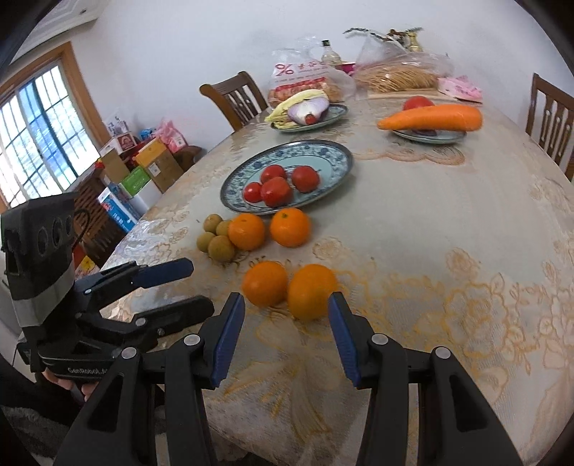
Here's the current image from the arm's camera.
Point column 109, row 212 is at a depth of 113 centimetres.
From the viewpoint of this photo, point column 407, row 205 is 19 centimetres away.
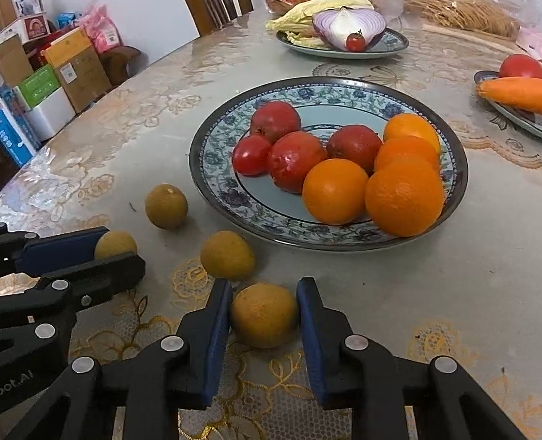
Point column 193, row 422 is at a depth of 10 centimetres.
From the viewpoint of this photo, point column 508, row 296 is 11 centimetres away.
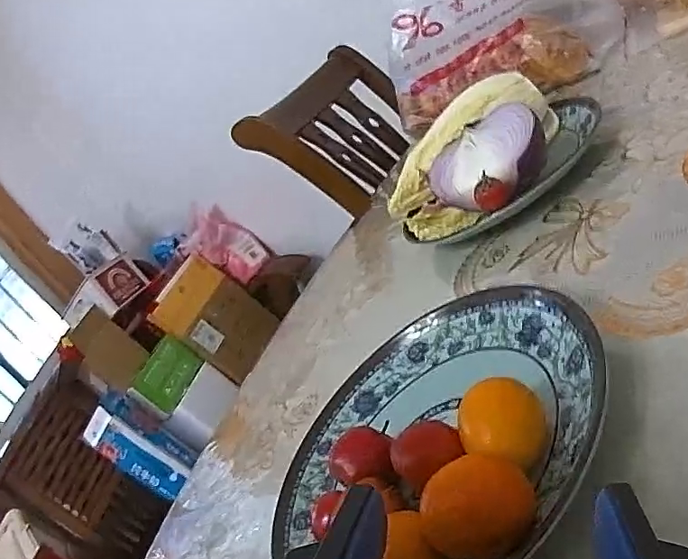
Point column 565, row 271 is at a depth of 27 centimetres.
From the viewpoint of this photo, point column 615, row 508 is 9 centimetres away.
